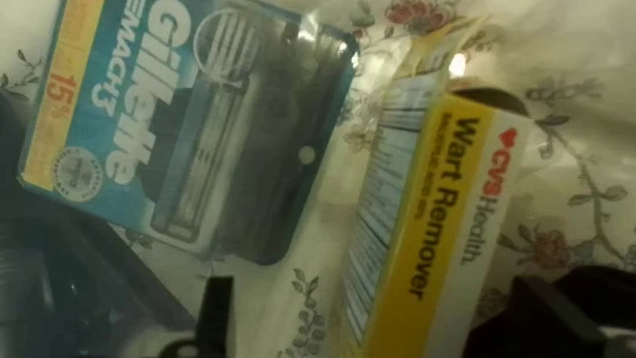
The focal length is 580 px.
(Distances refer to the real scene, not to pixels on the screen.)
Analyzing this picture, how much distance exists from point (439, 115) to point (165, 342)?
165mm

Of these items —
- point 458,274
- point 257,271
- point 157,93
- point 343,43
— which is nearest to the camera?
point 458,274

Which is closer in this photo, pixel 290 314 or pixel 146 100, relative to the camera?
pixel 146 100

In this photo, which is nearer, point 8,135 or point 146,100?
point 146,100

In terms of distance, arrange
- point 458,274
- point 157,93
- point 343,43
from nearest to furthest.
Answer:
point 458,274 → point 157,93 → point 343,43

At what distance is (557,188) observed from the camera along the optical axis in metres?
0.223

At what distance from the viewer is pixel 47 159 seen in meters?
0.214

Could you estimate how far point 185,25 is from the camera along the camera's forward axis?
0.204 metres

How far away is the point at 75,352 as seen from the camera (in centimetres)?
24.1

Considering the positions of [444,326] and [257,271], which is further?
[257,271]

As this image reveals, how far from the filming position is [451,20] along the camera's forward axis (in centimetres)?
22.3

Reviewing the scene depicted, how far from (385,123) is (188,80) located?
0.236 ft

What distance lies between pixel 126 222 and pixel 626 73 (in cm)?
18.7

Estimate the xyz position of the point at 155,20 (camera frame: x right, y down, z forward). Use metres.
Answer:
(-0.057, -0.055, 0.205)

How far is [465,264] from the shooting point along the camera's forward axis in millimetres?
157

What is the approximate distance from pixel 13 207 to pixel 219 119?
0.323 feet

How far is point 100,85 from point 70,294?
0.096 metres

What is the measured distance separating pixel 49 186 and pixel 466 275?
155 millimetres

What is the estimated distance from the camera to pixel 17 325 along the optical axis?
225 millimetres

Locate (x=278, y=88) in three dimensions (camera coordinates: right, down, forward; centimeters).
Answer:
(-1.4, -3.2, 21.0)

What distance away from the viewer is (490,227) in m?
0.155

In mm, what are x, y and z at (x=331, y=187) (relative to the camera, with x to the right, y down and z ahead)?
(5, 4, 244)

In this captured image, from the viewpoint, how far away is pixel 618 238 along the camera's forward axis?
0.222 m
